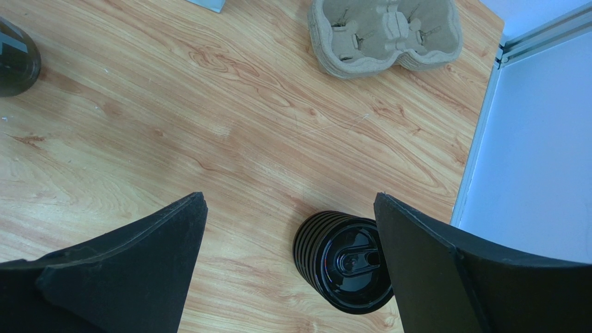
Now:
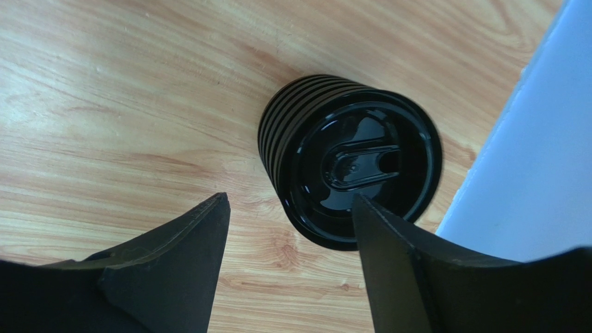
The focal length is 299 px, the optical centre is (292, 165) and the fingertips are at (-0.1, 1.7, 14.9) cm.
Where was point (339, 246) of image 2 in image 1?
[357, 311]
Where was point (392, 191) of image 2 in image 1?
[378, 277]
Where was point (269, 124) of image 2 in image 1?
[303, 238]
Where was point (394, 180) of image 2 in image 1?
[378, 270]
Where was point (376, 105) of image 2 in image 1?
[362, 225]
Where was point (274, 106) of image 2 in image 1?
[304, 229]
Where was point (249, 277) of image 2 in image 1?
out of view
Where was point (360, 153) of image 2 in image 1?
[356, 253]
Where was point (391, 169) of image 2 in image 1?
[375, 263]
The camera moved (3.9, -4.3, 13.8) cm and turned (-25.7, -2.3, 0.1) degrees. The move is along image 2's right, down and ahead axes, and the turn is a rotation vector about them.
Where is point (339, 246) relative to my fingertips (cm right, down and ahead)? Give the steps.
In image 1: (357, 311)
Lens distortion: small
With the camera's turn undone = (357, 311) rotated by (25.7, 2.3, -0.1) degrees = (363, 167)
Shift in y = 167 − 246 = -79 px
Pixels from centre = 167 − 165 = 2 px
Depth = (focal length × move down − pixels from centre × move ahead) / shift = (299 × (-4.3) − 2 × 13.8) / (-79) = (-1285.7 − 27.6) / (-79) = -1313.3 / (-79) = 16.6 cm
Right of the camera = (x − centre x) × depth / focal length = (339 − 292) × 16.6 / 299 = 2.6 cm
Down from the camera = (y − centre y) × depth / focal length = (246 − 165) × 16.6 / 299 = 4.5 cm
From the fingertips = (right, down, depth) − fingertips = (2.6, 4.5, 16.6) − (-0.1, 1.7, 14.9) = (2.7, 2.8, 1.7) cm
Would the fingertips close on that exact spot? no
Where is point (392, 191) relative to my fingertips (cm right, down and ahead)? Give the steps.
In image 1: (378, 277)
Lens distortion: small
With the camera's turn undone = (378, 277) rotated by (25.7, 2.3, -0.1) degrees = (386, 138)
Shift in y = 138 − 191 = -53 px
Pixels from centre = 138 − 165 = -27 px
Depth = (focal length × move down − pixels from centre × move ahead) / shift = (299 × (-4.3) − (-27) × 13.8) / (-53) = (-1285.7 − (-372.6)) / (-53) = -913.1 / (-53) = 17.2 cm
Right of the camera = (x − centre x) × depth / focal length = (392 − 292) × 17.2 / 299 = 5.8 cm
Down from the camera = (y − centre y) × depth / focal length = (191 − 165) × 17.2 / 299 = 1.5 cm
From the fingertips = (right, down, depth) − fingertips = (5.8, 1.5, 17.2) − (-0.1, 1.7, 14.9) = (5.9, -0.2, 2.3) cm
Would the fingertips close on that exact spot? no
